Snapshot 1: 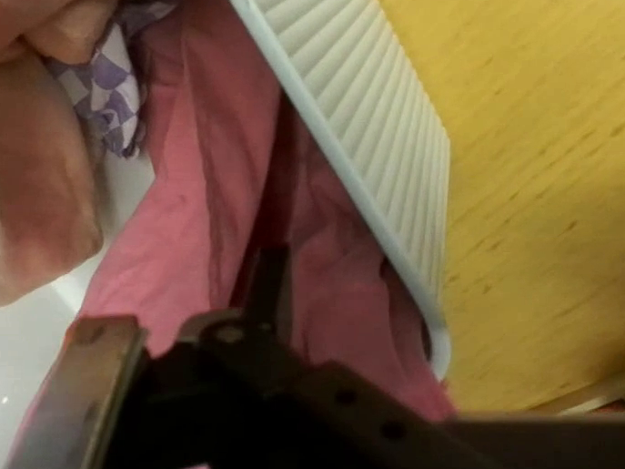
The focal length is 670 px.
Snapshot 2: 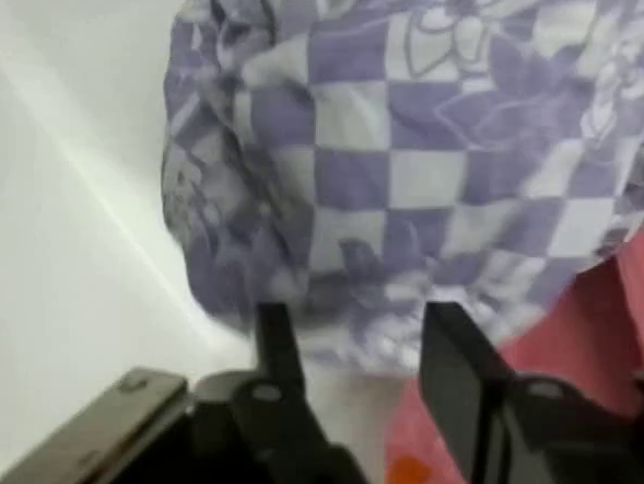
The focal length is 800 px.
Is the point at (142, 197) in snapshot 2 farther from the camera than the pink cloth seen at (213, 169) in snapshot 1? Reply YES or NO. YES
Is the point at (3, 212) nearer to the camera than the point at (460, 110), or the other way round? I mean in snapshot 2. the point at (460, 110)
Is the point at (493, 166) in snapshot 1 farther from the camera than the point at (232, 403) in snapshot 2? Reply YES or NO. YES
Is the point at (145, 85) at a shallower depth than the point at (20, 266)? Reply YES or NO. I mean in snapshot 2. NO
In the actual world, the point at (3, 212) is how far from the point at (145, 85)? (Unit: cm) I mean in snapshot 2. 9.0cm
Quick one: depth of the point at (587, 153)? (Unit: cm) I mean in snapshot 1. 32.3cm
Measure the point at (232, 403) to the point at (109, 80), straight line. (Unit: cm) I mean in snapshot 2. 27.3cm
